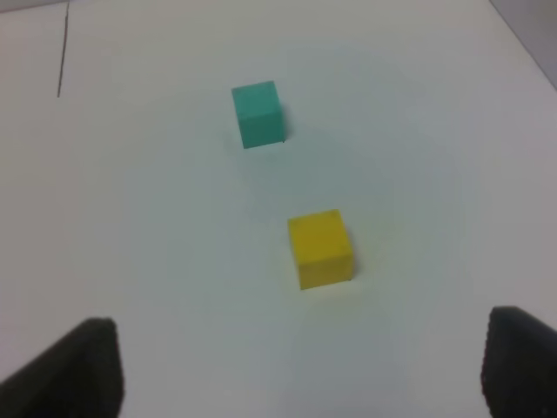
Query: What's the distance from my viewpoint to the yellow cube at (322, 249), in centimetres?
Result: 37.1
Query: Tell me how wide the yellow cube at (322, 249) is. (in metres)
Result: 0.041
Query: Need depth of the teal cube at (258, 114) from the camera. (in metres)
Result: 0.460
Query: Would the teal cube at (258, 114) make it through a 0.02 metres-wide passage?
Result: No
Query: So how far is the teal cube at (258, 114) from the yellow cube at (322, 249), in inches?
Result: 5.9
